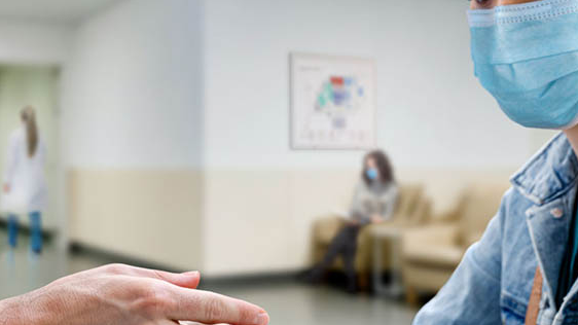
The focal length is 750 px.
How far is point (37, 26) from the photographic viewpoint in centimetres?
884

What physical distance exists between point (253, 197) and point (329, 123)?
1.07 m

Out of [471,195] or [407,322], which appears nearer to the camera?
[407,322]

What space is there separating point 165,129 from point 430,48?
9.03 ft

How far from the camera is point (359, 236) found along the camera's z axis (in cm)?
672

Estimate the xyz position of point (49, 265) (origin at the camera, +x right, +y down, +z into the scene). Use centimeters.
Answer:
(-249, 109, 764)

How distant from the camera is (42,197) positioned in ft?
27.2

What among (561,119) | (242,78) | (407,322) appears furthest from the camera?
(242,78)

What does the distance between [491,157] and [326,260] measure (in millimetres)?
2444

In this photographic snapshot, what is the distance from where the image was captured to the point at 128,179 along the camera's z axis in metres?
7.83

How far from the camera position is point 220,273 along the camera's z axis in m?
6.59

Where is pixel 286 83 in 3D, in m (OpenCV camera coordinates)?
(-0.04, -0.72, 6.97)

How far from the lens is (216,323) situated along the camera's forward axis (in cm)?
77

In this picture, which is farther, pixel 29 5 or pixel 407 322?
pixel 29 5

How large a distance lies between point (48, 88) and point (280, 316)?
18.0 feet

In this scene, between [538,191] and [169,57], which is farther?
[169,57]

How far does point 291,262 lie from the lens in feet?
22.8

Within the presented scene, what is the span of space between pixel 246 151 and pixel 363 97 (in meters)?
1.35

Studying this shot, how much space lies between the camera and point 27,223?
27.8 ft

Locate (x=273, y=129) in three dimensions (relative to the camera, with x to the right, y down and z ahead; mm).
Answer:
(-157, -304, 6905)

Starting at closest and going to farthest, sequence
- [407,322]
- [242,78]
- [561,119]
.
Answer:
[561,119], [407,322], [242,78]

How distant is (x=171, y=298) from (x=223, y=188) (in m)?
5.92

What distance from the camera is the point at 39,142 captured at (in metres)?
8.17
